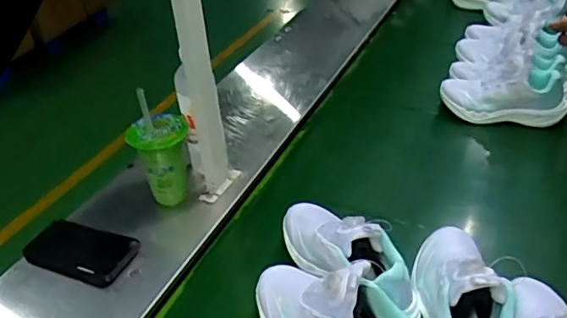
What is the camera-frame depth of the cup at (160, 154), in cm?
84.0
